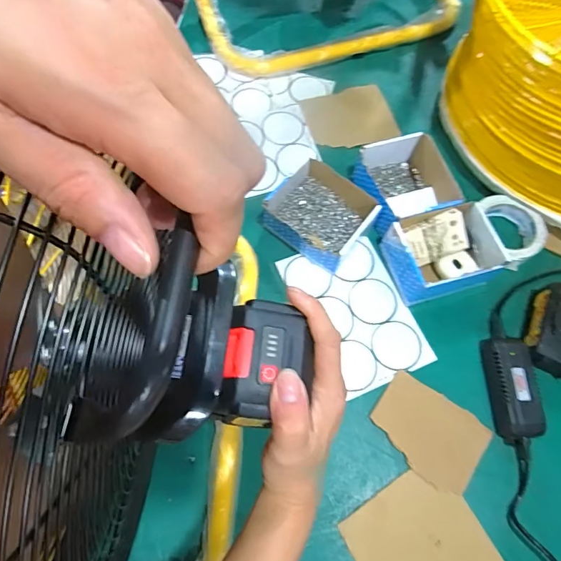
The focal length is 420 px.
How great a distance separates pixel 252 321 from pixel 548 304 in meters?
0.475

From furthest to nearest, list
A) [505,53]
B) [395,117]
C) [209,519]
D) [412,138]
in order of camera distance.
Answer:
[395,117] > [412,138] > [505,53] > [209,519]

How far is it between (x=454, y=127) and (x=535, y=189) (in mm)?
157

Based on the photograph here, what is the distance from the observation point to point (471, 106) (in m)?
0.618

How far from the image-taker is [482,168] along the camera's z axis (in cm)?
64.7

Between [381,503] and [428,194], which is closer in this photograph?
[381,503]

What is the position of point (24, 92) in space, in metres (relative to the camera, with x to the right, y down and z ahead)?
(-0.060, -0.044, 0.098)

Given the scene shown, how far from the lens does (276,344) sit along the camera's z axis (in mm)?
261

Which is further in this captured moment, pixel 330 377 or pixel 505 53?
pixel 505 53

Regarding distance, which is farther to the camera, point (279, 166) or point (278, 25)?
point (278, 25)

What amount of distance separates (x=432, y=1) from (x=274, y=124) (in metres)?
0.467

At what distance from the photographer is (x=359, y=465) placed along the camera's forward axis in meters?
0.519

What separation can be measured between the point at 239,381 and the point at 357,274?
1.283ft

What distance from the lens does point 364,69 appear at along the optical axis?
77.4cm

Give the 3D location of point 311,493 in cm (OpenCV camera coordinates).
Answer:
(2.0, 14.2, 27.6)

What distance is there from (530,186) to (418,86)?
279 millimetres

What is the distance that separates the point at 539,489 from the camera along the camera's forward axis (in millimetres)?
542

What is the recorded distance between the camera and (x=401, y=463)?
0.517 meters

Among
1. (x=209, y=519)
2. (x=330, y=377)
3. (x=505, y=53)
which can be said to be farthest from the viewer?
(x=505, y=53)

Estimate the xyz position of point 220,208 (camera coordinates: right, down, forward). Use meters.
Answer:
(-0.017, -0.021, 0.120)

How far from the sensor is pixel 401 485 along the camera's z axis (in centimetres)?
50.8

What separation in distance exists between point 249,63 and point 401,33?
0.940ft

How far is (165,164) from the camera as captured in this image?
110 mm
